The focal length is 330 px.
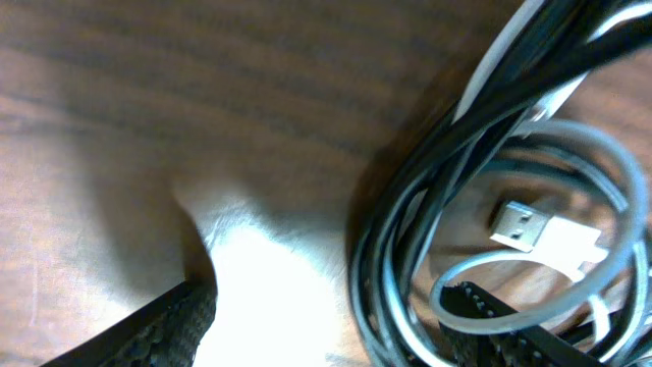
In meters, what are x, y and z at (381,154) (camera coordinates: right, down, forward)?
(0.014, -0.008, 0.089)

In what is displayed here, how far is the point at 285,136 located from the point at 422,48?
1.57 inches

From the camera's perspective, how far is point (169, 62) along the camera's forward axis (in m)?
0.073

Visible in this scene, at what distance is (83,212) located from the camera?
0.083 meters

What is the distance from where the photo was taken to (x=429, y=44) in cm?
8.0

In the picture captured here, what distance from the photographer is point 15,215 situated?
0.080 metres

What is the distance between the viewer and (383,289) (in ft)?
0.308

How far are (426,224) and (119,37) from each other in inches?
3.30

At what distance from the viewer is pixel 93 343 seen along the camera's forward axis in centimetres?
6.2

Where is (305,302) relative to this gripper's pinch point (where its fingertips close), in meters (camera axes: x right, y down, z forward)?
(-0.006, 0.003, 0.009)

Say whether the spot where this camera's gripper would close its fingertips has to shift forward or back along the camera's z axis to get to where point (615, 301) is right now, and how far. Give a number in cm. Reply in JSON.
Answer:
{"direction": "forward", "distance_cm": 2.1}

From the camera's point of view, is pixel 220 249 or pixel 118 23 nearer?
pixel 118 23

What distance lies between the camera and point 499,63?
0.252ft

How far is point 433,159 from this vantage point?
8.2 cm

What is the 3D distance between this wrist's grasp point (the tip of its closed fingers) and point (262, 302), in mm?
20

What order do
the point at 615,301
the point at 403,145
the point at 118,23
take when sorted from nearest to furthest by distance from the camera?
1. the point at 118,23
2. the point at 403,145
3. the point at 615,301

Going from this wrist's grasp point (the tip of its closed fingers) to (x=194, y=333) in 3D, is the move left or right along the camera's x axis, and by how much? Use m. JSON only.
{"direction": "left", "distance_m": 0.037}

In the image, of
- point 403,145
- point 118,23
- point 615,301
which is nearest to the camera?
point 118,23

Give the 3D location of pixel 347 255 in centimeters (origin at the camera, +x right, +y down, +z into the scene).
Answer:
(0.6, 2.1, 10.0)

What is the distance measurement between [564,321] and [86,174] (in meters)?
0.158

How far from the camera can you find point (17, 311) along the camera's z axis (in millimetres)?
90

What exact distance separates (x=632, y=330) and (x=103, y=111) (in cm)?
17.1

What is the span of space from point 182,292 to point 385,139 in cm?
6.7

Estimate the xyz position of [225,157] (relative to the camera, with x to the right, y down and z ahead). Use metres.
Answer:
(-0.026, -0.007, 0.083)

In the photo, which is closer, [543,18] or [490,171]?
[543,18]
